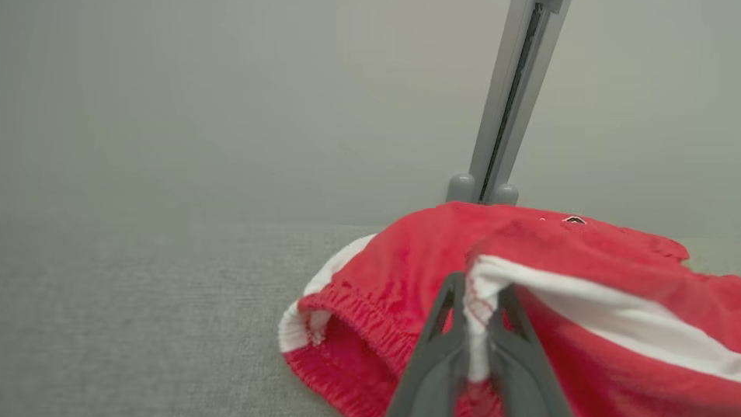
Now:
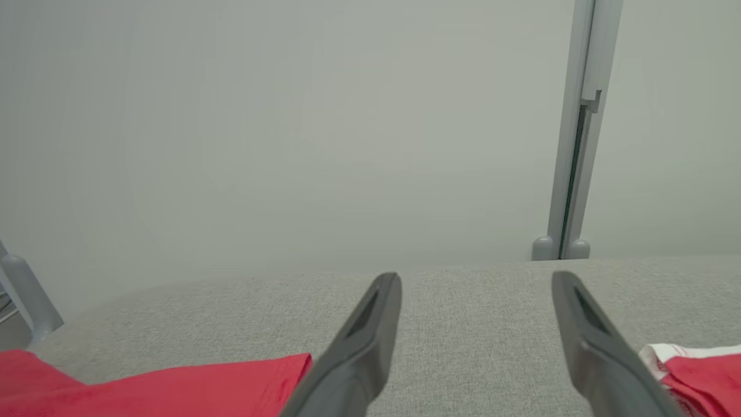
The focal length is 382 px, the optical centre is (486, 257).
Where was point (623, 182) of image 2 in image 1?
[572, 120]
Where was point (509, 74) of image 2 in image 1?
out of view
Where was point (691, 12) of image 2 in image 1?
out of view
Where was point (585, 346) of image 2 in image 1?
on the gripper
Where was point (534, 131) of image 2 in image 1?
[467, 23]
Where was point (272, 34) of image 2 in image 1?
out of view
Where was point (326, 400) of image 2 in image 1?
on the gripper
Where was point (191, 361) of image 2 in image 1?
out of view
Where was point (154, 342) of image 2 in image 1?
out of view
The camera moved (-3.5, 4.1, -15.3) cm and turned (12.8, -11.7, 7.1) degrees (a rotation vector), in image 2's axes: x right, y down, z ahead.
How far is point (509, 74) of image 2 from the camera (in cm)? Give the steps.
Match in image 1: out of view, so can't triangulate
Depth by eye ≈ 58.3 cm
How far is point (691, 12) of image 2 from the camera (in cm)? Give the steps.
Match in image 1: out of view, so can't triangulate
Depth by eye ≈ 55.0 cm
